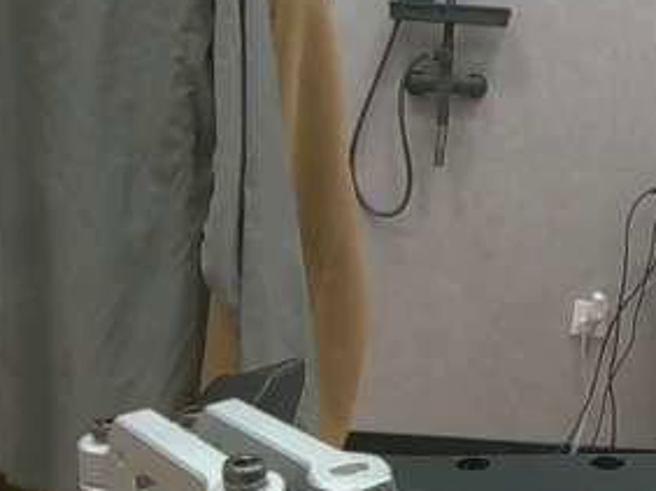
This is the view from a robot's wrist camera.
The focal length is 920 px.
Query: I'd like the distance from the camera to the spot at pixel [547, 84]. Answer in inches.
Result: In this image, the depth of the spot at pixel [547, 84] is roughly 84.5 inches.
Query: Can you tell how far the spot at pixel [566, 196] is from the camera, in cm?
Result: The camera sees the spot at pixel [566, 196] at a depth of 219.2 centimetres.
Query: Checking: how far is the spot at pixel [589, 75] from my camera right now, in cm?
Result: From the lens, the spot at pixel [589, 75] is about 212.4 centimetres away.
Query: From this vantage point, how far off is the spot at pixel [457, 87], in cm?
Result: The spot at pixel [457, 87] sits 213.6 centimetres from the camera.
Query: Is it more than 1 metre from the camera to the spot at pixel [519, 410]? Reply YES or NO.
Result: YES.
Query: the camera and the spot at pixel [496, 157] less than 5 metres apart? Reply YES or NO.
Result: YES.
